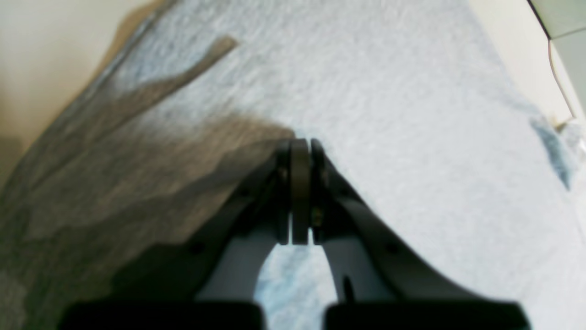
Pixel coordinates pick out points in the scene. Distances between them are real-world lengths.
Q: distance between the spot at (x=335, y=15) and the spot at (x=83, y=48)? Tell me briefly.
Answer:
It's about 125 mm.
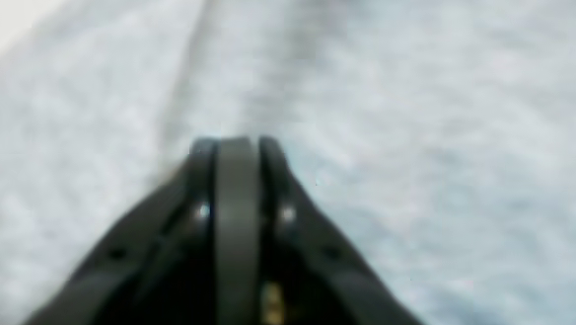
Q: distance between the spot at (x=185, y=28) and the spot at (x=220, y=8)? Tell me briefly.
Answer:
It's about 11 mm.
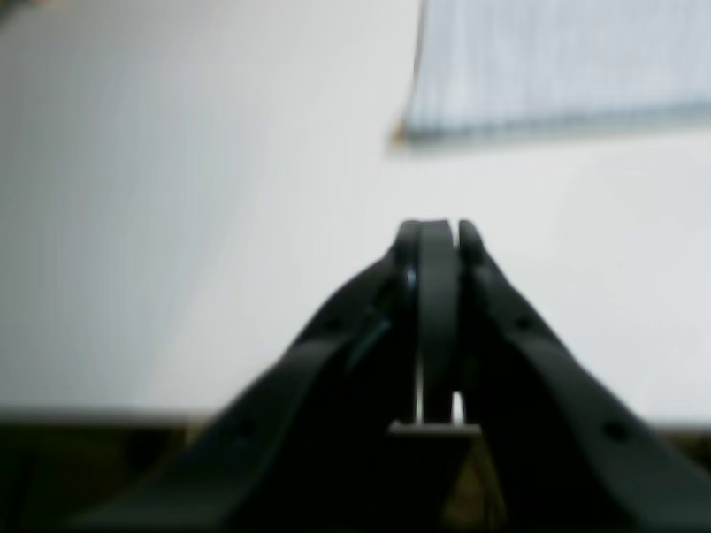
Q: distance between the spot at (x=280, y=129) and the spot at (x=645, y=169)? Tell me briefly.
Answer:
It's about 175 mm.
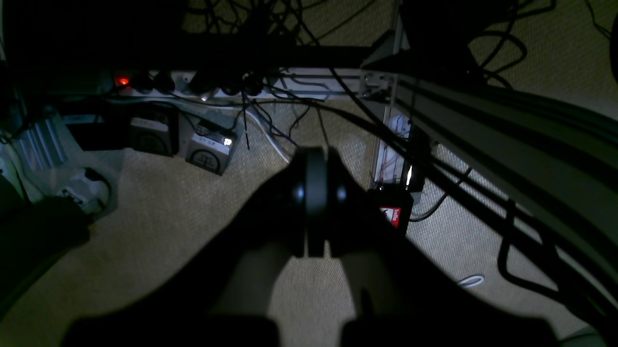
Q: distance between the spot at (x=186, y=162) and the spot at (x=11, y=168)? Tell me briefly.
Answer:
It's about 392 mm.
